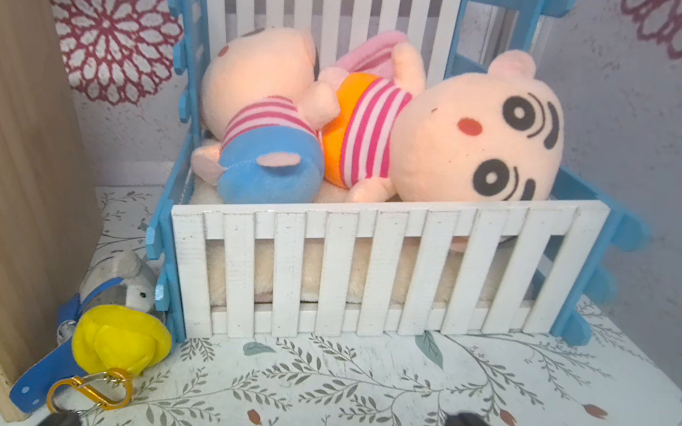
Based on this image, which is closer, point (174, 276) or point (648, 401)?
point (174, 276)

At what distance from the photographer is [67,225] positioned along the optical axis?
26.9 centimetres

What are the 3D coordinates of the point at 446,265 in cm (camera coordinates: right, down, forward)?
(6.8, 3.4, 28.7)

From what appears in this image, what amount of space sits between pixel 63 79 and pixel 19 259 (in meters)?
0.152

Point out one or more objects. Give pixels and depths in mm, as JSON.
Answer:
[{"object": "crib", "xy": [373, 265], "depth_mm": 264}]

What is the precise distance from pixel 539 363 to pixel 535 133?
0.482 feet

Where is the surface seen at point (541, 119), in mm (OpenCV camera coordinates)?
(122, -55, 278)

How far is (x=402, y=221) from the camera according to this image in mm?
252

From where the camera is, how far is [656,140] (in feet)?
1.170

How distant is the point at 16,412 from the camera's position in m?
0.193

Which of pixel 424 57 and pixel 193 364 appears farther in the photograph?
pixel 424 57

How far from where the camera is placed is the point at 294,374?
259mm

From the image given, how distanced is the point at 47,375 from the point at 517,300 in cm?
31.1

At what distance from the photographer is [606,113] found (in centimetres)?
39.9

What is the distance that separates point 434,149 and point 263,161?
0.371 ft

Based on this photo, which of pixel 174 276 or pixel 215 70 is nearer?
pixel 174 276

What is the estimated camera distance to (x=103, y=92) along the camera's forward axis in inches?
16.66

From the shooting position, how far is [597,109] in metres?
0.407
